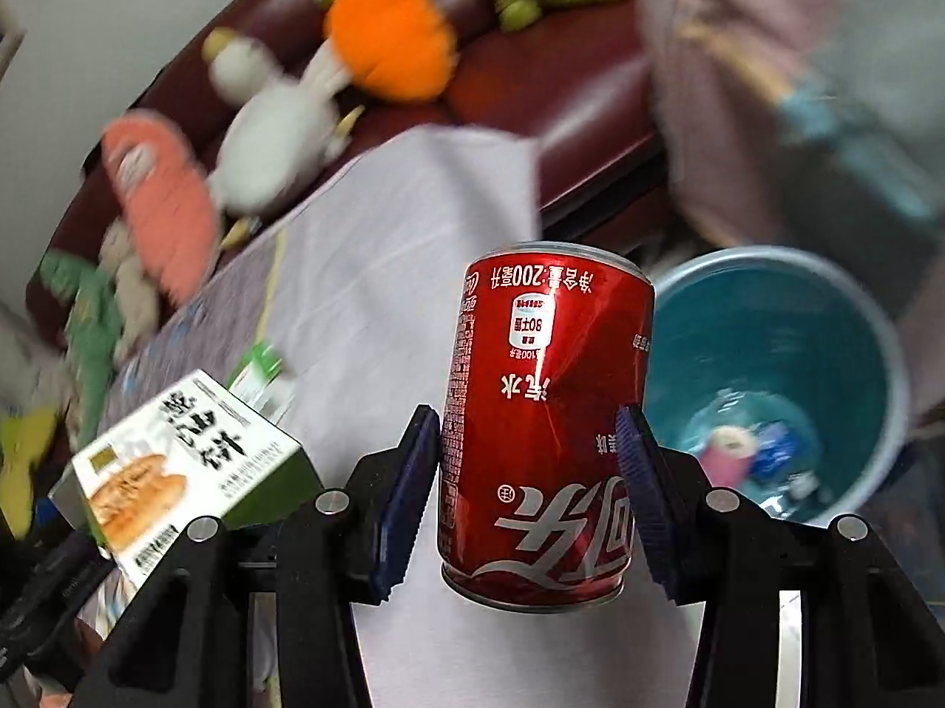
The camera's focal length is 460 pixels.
[request] Does the red can fit in 3 cm of space side to side?
[reply] no
[request] Which is closest to the camera between the teal bin and the red can?
[reply] red can
